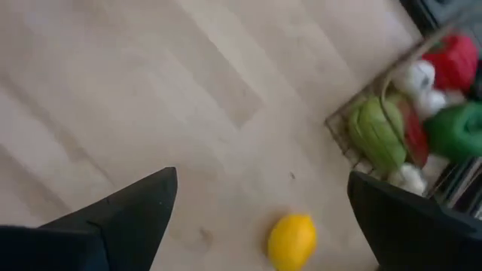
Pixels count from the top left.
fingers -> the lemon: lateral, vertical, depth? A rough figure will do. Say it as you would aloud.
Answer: right: five centimetres, then down: fifteen centimetres, then forward: twelve centimetres
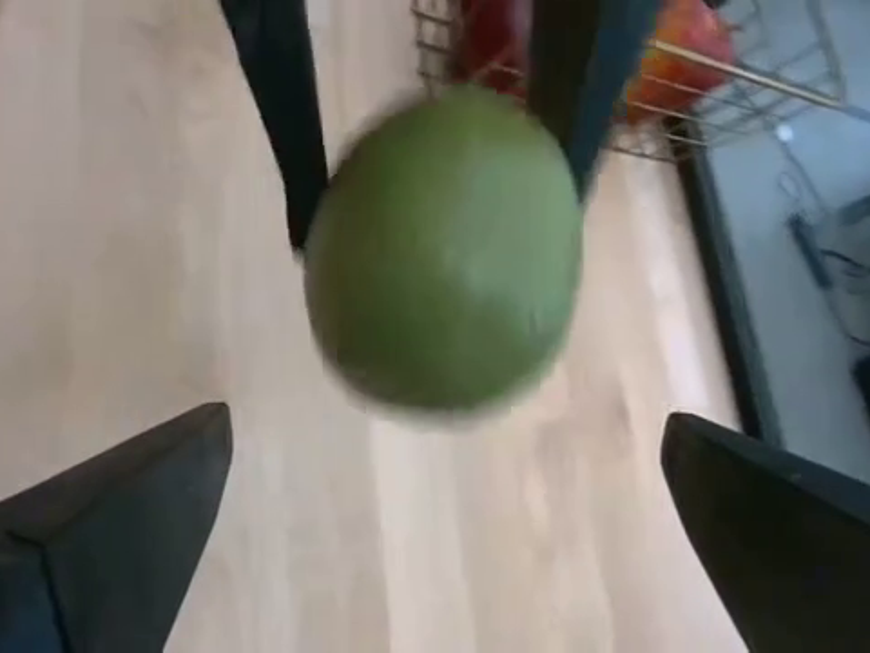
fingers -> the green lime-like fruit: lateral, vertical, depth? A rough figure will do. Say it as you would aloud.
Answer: left: zero centimetres, then up: four centimetres, then back: one centimetre
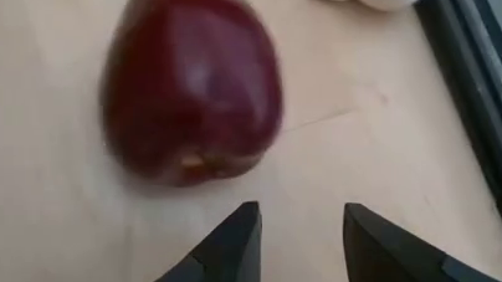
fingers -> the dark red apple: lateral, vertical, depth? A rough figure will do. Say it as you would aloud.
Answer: left: three centimetres, then up: three centimetres, then forward: three centimetres
